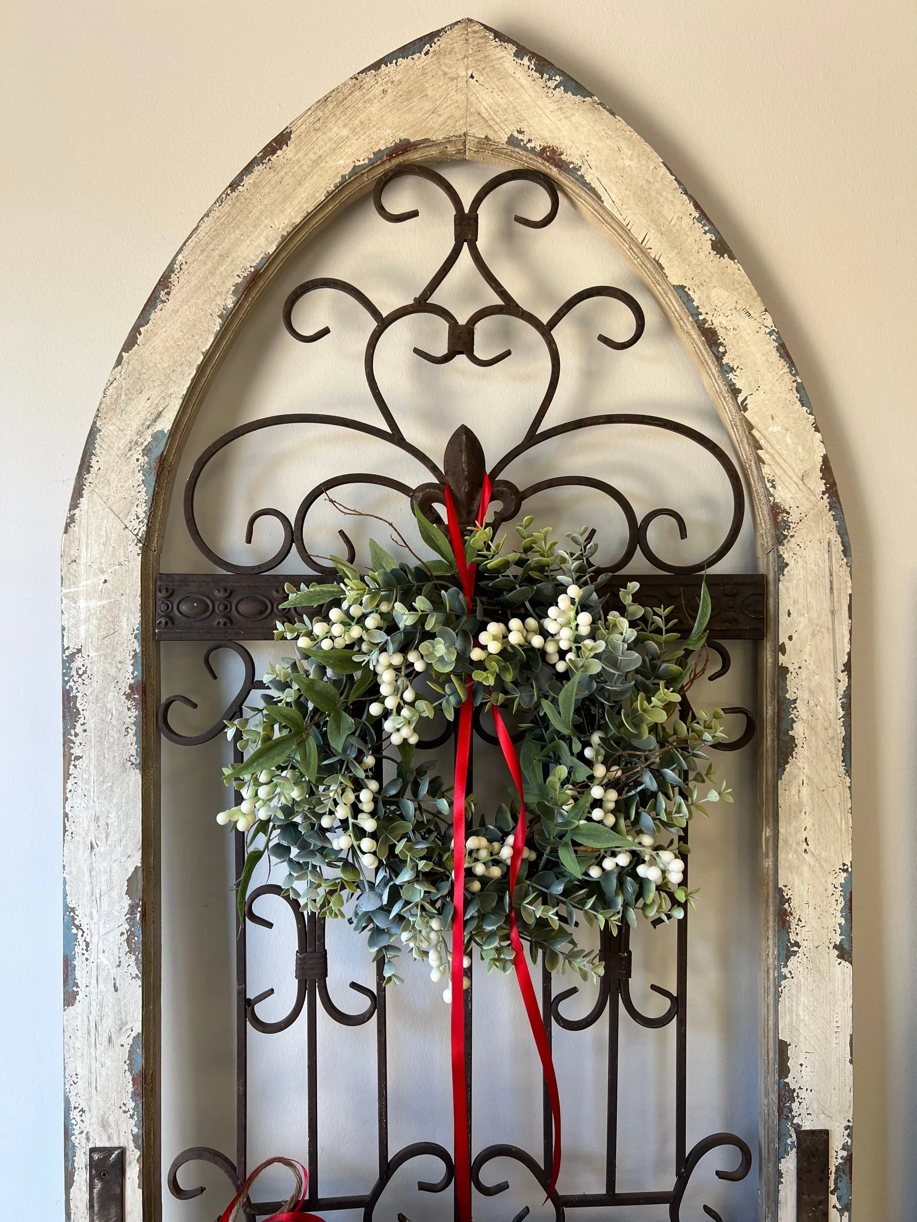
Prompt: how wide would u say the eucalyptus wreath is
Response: 32.4 cm

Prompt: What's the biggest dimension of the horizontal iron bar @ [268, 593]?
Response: 42.4 cm

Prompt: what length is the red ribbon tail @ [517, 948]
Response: 31.8 cm

